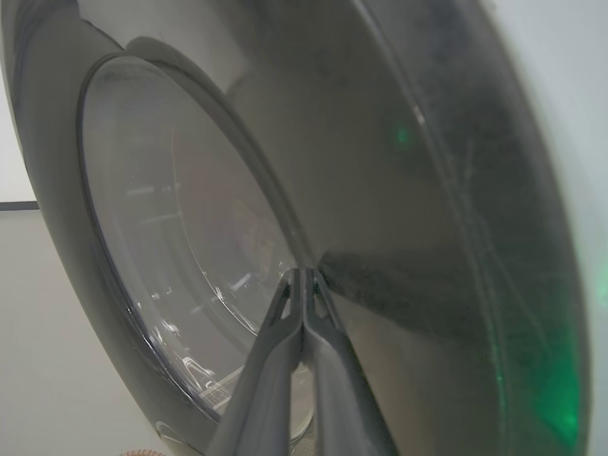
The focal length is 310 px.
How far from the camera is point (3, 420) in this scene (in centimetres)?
52.9

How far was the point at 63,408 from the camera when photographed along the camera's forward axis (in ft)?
1.851

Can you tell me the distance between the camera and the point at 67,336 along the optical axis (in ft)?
2.355

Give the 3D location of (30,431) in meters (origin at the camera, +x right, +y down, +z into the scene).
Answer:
(-0.493, 0.368, 0.519)

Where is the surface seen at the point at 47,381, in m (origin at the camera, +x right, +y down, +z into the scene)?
(-0.534, 0.320, 0.610)

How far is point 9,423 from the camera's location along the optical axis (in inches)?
20.73

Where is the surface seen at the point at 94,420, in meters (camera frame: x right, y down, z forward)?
(-0.392, 0.360, 0.555)

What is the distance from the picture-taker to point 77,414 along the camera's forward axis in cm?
55.9

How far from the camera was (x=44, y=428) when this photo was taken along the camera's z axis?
20.84 inches

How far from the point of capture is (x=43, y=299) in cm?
81.6

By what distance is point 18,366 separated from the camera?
24.88 inches

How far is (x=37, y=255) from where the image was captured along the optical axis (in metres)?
0.984
